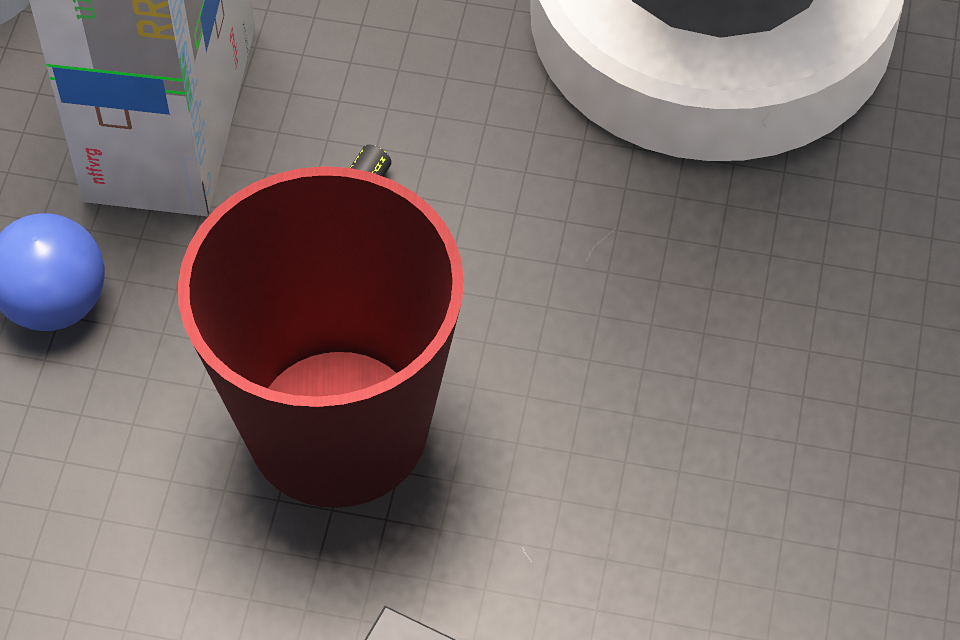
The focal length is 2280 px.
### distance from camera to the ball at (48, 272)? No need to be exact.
about 664 mm

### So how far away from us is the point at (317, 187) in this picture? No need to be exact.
about 628 mm

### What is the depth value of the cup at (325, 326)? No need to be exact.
about 672 mm

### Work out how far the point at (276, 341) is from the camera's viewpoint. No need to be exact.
about 667 mm

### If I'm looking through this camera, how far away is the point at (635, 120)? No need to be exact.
about 712 mm

